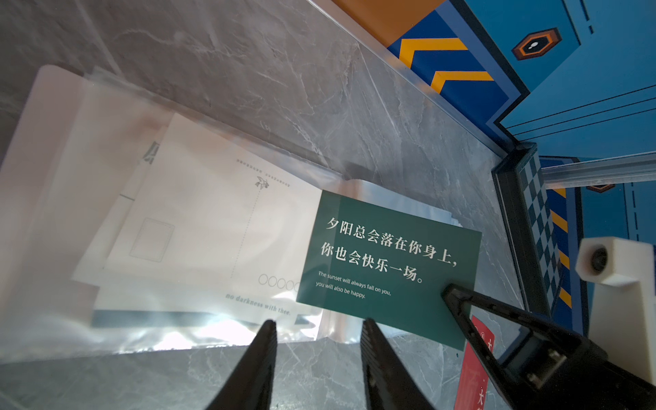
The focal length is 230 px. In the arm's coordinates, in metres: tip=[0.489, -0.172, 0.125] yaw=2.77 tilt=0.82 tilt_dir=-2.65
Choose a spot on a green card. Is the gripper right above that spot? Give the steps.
Green card: pixel (383, 259)
Going straight down, the gripper lands at: (254, 289)
Offset right in the picture ≈ 0.106 m
Offset up in the picture ≈ 0.014 m
Picture right, in the arm's axes = (cos(yaw), sin(yaw)) = (cos(2.77), sin(2.77)) = (-0.932, 0.363)
Picture up, in the arm's axes = (-sin(yaw), cos(yaw)) = (-0.363, -0.932)
Move = offset right × picture right + offset up × picture up = 0.106 × (-0.932, 0.363) + 0.014 × (-0.363, -0.932) = (-0.104, 0.025) m
Target = tip + move = (0.489, -0.172) + (-0.104, 0.025) = (0.385, -0.147) m
Length of the move = √((-0.104)² + 0.025²) = 0.107 m
Lined up (within 0.02 m)? 0.107 ≥ 0.02, so no
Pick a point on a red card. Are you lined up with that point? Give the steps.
Red card: pixel (472, 386)
Going straight down, the gripper lands at: (254, 289)
Offset right in the picture ≈ 0.358 m
Offset up in the picture ≈ -0.189 m
Picture right, in the arm's axes = (cos(yaw), sin(yaw)) = (cos(2.77), sin(2.77)) = (-0.932, 0.363)
Picture up, in the arm's axes = (-sin(yaw), cos(yaw)) = (-0.363, -0.932)
Move = offset right × picture right + offset up × picture up = 0.358 × (-0.932, 0.363) + (-0.189) × (-0.363, -0.932) = (-0.265, 0.306) m
Target = tip + move = (0.489, -0.172) + (-0.265, 0.306) = (0.224, 0.134) m
Length of the move = √((-0.265)² + 0.306²) = 0.405 m
Lined up (within 0.02 m)? 0.405 ≥ 0.02, so no
